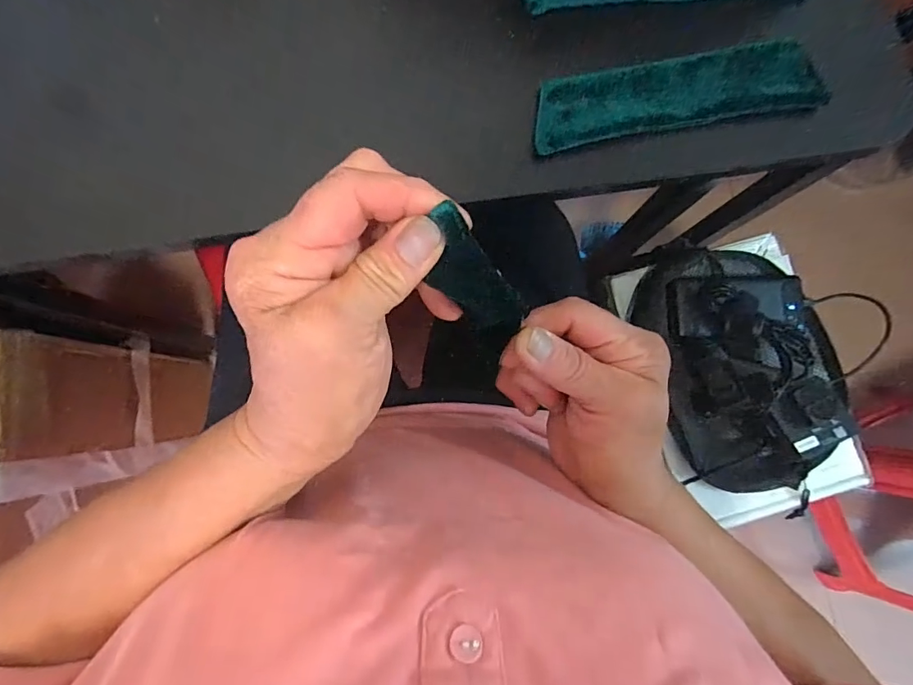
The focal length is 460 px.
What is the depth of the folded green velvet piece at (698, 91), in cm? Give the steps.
Endpoints: (534, 121), (818, 73)
True size ≈ 17.6 cm
Apparent size = √((818 − 534)² + (121 − 73)²) = 288 px
Depth = focal length × true size / apparent size = 460 × 17.6 / 288 = 28.1 cm
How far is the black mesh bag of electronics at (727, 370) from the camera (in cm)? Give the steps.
Endpoints: (702, 247), (793, 488)
True size ≈ 28.9 cm
Apparent size = √((793 − 702)² + (488 − 247)²) = 258 px
Depth = focal length × true size / apparent size = 460 × 28.9 / 258 = 51.5 cm
